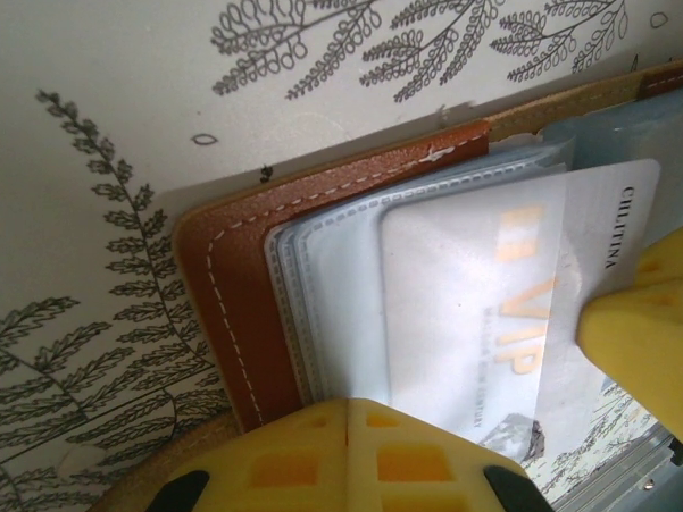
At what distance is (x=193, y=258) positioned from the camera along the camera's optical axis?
2.52 inches

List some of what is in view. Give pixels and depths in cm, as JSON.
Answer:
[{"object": "credit card", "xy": [481, 313], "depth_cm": 9.3}]

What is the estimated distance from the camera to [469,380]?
104 millimetres

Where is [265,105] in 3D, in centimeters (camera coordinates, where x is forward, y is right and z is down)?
(6.2, -1.1, -2.1)

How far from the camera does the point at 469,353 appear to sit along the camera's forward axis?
98 mm

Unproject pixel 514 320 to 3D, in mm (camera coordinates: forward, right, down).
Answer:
(98, 38, 14)

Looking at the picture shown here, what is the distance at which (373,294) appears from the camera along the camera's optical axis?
81 mm

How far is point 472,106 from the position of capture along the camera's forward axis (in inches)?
3.19

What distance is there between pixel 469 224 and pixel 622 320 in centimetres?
4.1

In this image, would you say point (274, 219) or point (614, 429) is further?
point (614, 429)

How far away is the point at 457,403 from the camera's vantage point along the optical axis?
0.349 feet

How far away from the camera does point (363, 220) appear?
0.07 metres

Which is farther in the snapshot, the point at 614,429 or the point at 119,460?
the point at 614,429

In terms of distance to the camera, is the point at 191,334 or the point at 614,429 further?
the point at 614,429

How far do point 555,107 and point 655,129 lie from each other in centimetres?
2.2

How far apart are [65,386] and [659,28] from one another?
13.6 cm

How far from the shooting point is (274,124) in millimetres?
64
